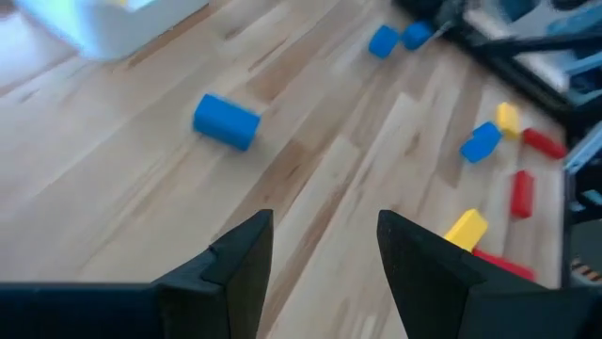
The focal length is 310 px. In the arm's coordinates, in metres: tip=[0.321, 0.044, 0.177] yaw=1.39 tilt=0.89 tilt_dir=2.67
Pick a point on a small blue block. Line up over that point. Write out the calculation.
Small blue block: pixel (386, 38)
Spot straight below the gripper: (240, 290)
Gap right in the picture ≈ 0.179 m
Gap up in the picture ≈ 0.367 m
Picture right, in the arm's axes = (cos(yaw), sin(yaw)) = (cos(1.39), sin(1.39)) = (0.180, 0.984)
Picture up, in the arm's axes = (-sin(yaw), cos(yaw)) = (-0.984, 0.180)
Move = gap right · picture right + gap up · picture up = 0.179 · (0.180, 0.984) + 0.367 · (-0.984, 0.180) = (-0.329, 0.242) m
Goal = tip + move = (0.321, 0.044) + (-0.329, 0.242) = (-0.008, 0.286) m
Length of the move = √((-0.329)² + 0.242²) = 0.408 m
Already lined up (within 0.02 m)? 0.408 ≥ 0.02, so no
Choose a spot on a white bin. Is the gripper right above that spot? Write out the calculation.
White bin: pixel (107, 28)
Spot straight below the gripper: (240, 290)
Gap right in the picture ≈ -0.155 m
Gap up in the picture ≈ 0.215 m
Picture right, in the arm's axes = (cos(yaw), sin(yaw)) = (cos(1.39), sin(1.39)) = (0.180, 0.984)
Picture up, in the arm's axes = (-sin(yaw), cos(yaw)) = (-0.984, 0.180)
Move = gap right · picture right + gap up · picture up = -0.155 · (0.180, 0.984) + 0.215 · (-0.984, 0.180) = (-0.239, -0.114) m
Goal = tip + move = (0.321, 0.044) + (-0.239, -0.114) = (0.082, -0.070) m
Length of the move = √((-0.239)² + (-0.114)²) = 0.265 m
Lined up (within 0.02 m)? 0.265 ≥ 0.02, so no
